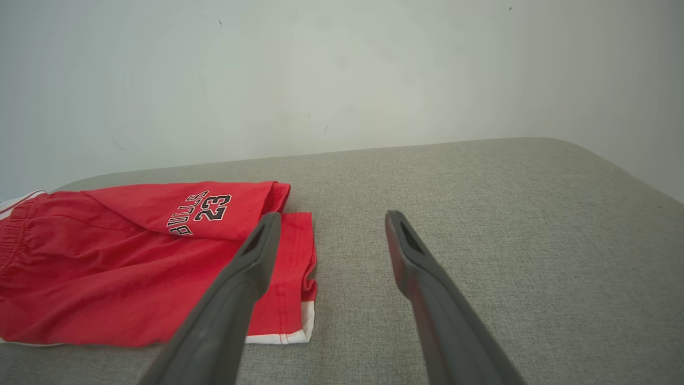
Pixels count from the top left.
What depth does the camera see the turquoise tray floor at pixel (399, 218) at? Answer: The camera can't see the turquoise tray floor from here.
